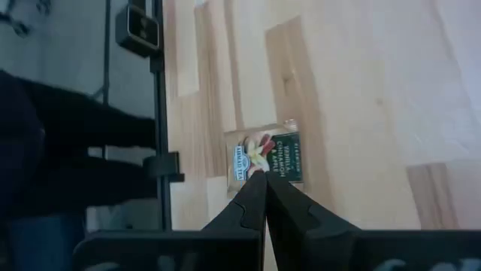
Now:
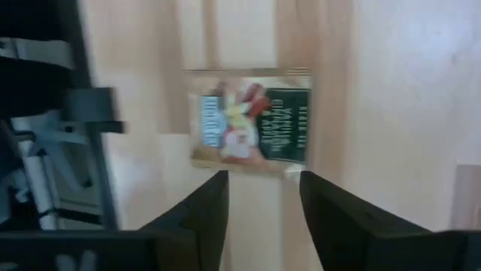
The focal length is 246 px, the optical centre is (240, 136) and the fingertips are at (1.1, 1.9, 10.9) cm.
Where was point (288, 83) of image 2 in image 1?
[285, 130]
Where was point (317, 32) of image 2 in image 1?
[298, 100]
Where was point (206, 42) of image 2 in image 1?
[236, 115]
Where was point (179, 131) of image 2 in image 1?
[220, 174]
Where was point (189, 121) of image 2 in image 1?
[227, 166]
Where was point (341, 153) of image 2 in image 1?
[325, 171]
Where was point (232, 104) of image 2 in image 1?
[253, 148]
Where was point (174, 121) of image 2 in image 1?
[216, 168]
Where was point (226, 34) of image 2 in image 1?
[247, 108]
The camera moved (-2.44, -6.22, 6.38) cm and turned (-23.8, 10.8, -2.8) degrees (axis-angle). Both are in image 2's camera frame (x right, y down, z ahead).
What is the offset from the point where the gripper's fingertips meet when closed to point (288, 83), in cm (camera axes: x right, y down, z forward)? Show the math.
Match in image 1: (285, 130)
Lens distortion: small
With the camera's turn undone = (285, 130) rotated by (23.8, -10.8, 2.8) degrees = (243, 22)
Parallax in y = 22 − 83 = -61 px
Pixels from centre = 22 − 136 = -114 px
Depth = (focal length × move down − pixels from centre × move ahead) / parallax = (246 × (-6.22) − (-114) × 6.38) / (-61) = (-1530.12 − (-727.32)) / (-61) = -802.8 / (-61) = 13.2 cm
Right of the camera = (x − centre x) × depth / focal length = (288 − 240) × 13.2 / 246 = 2.6 cm
Down from the camera = (y − centre y) × depth / focal length = (83 − 136) × 13.2 / 246 = -2.8 cm
From the fingertips = (right, down, depth) − fingertips = (2.6, -2.8, 13.2) − (1.1, 1.9, 10.9) = (1.5, -4.7, 2.3) cm
Would closing now pinch that exact spot? no
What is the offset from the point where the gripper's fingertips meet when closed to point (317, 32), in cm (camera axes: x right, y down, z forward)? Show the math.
Match in image 1: (298, 100)
Lens distortion: small
With the camera's turn undone = (298, 100) rotated by (23.8, -10.8, 2.8) degrees = (260, -13)
Parallax in x = 260 − 317 = -57 px
Pixels from centre = 260 − 240 = 20 px
Depth = (focal length × move right − pixels from centre × move ahead) / parallax = (246 × (-2.44) − 20 × 6.38) / (-57) = (-600.24 − 127.6) / (-57) = -727.84 / (-57) = 12.8 cm
Right of the camera = (x − centre x) × depth / focal length = (317 − 240) × 12.8 / 246 = 4.0 cm
Down from the camera = (y − centre y) × depth / focal length = (32 − 136) × 12.8 / 246 = -5.4 cm
From the fingertips = (right, down, depth) − fingertips = (4.0, -5.4, 12.8) − (1.1, 1.9, 10.9) = (2.9, -7.3, 1.9) cm
Would closing now pinch that exact spot? no
